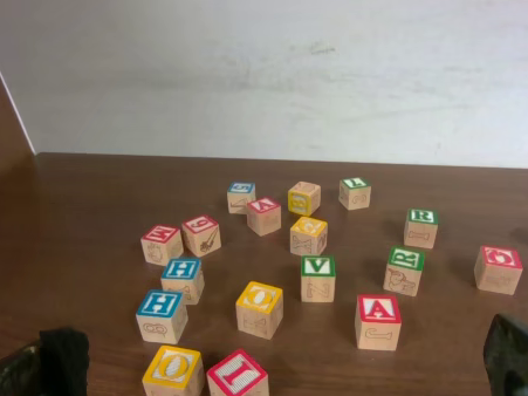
The alignment correction needed for the pale block located at <173, 375> in the tool frame is 66 millimetres to the left and 136 millimetres down.
The approach-axis offset between the TCP and the pale block located at <173, 375> is 106 millimetres.
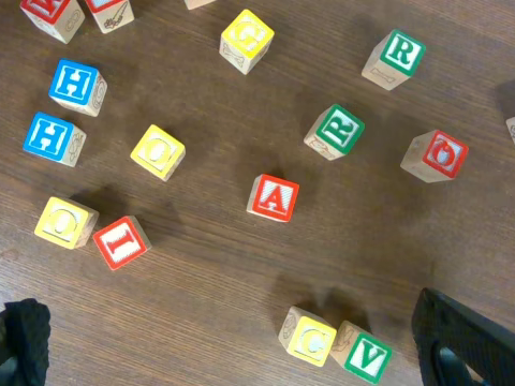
The alignment correction needed for the pale block located at <307, 336> in the tool frame is 66 millimetres to the right and 137 millimetres down.
The approach-axis offset between the TCP and the pale block located at <307, 336> is 116 millimetres.
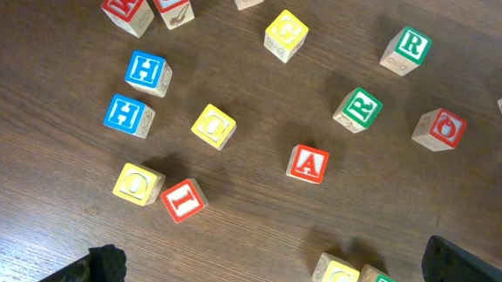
The alignment correction needed for the pale block located at <129, 12> in the tool frame is 126 millimetres to the left and 79 millimetres up.
The approach-axis offset between the TCP and the pale block located at <129, 12> is 224 millimetres.
